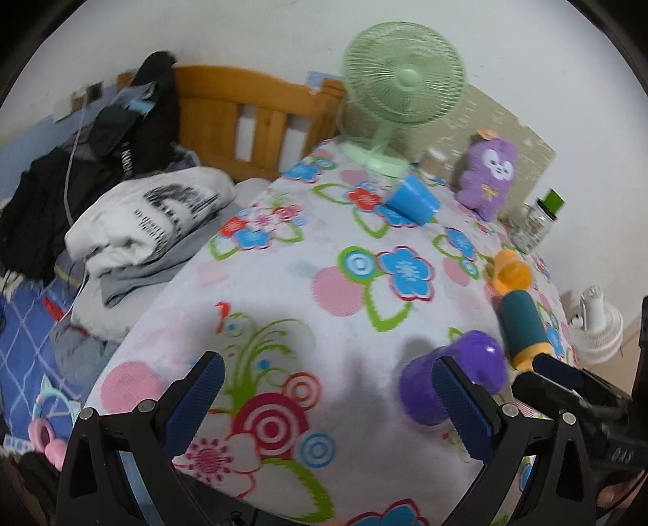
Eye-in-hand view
1. Which is nearest the camera out of the point at x=228, y=387 and the point at x=216, y=108? Reply in plain English.
It's the point at x=228, y=387.
2. For this photo, is the point at x=257, y=488 or the point at x=214, y=92 closer to the camera? Reply in plain English.
The point at x=257, y=488 sits closer.
3. How far is the point at x=228, y=387 located from the point at x=257, y=488, in centimeters? Reply in plain English.
It's about 8.2 centimetres.
4. distance camera the point at x=267, y=189
Use centimeters. Reply in plain English.
About 33.3 centimetres.
5. Compute the norm of the vector from the point at x=267, y=189 to the point at x=216, y=108. Use centimeters. Reply in plain English.
Around 52.8 centimetres.
